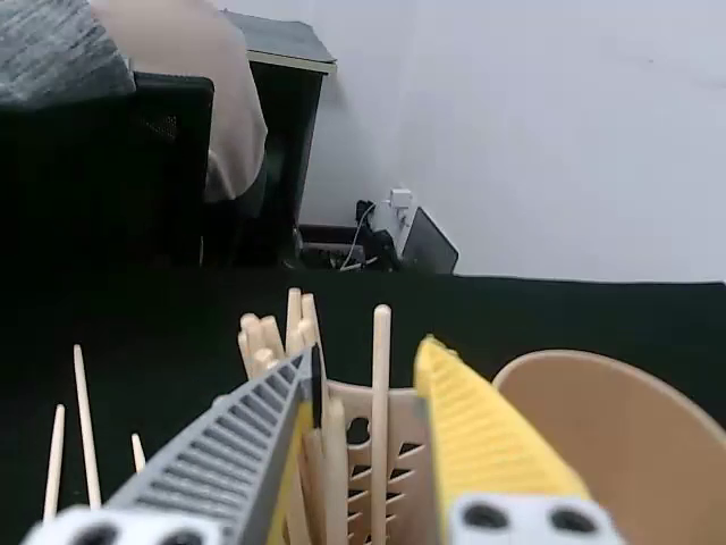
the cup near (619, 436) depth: 0.17 m
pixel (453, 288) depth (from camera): 0.55 m
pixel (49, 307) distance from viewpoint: 0.41 m
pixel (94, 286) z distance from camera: 0.44 m
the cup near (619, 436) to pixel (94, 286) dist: 0.41 m
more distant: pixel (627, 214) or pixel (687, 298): Pixel (627, 214)
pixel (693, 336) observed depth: 0.57 m
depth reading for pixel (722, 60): 0.69 m
